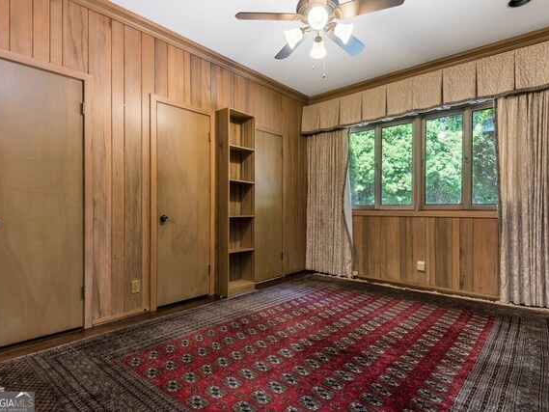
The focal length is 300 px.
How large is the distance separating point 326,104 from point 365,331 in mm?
3343

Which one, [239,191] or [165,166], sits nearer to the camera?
[165,166]

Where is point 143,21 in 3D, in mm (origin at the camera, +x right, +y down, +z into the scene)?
(-1223, -1720, 2865)

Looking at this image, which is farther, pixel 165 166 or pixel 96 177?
pixel 165 166

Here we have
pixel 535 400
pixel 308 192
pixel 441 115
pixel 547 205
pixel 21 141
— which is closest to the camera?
pixel 535 400

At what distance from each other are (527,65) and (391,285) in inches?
110

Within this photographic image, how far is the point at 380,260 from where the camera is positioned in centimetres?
413

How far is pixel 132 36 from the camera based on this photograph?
9.43 feet

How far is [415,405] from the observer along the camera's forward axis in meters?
1.52

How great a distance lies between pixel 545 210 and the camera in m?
2.89

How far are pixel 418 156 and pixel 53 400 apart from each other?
4099 millimetres

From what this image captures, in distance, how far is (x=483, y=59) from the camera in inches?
127

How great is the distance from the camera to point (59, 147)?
2439 mm

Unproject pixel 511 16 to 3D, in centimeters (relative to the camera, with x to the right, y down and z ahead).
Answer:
(218, -174, 274)

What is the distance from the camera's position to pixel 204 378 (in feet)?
5.83

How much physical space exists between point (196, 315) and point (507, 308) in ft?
9.92

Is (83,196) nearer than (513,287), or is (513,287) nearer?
(83,196)

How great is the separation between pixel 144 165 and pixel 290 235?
2.41m

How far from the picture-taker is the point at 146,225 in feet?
9.71

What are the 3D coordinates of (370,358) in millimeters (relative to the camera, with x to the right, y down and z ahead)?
(642, 1012, 1998)

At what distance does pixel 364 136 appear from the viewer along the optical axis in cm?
443

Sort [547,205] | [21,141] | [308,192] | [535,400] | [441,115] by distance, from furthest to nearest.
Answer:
[308,192] → [441,115] → [547,205] → [21,141] → [535,400]

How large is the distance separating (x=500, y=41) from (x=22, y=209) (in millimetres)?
4655
